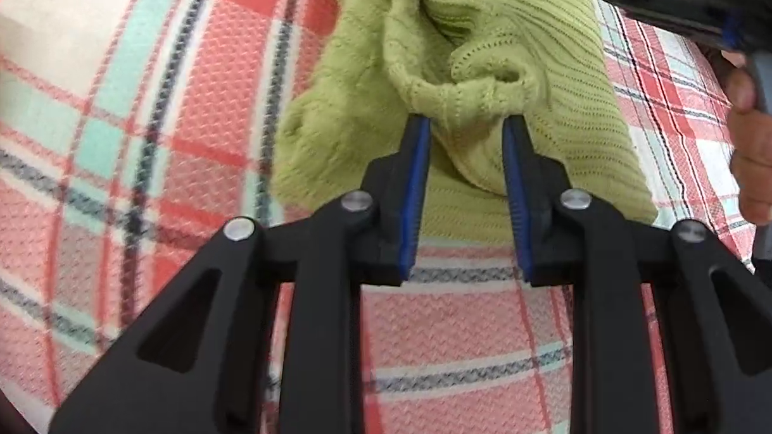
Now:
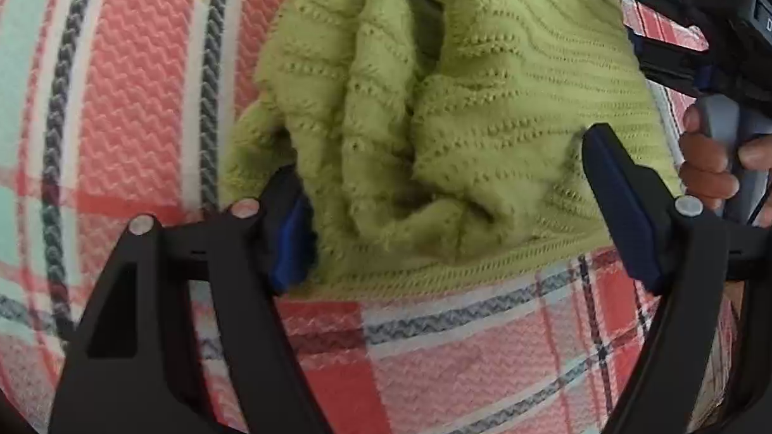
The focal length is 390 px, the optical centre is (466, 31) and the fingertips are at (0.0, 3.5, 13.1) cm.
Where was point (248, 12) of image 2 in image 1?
[304, 47]
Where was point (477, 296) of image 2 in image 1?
[458, 263]
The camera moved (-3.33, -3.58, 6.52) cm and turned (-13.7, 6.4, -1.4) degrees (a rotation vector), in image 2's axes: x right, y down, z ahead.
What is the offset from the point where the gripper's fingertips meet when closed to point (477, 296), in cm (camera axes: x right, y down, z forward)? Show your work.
Match in image 1: (458, 263)
Lens distortion: too large to triangulate
Estimated depth ≈ 13.7 cm
Right of the camera ≈ 0.5 cm
Down from the camera ≈ 11.2 cm
Offset = (right, down, depth) − fingertips = (0.5, 11.2, 13.7) − (0.0, 3.5, 13.1) = (0.5, 7.7, 0.6) cm
Between the fingers? no
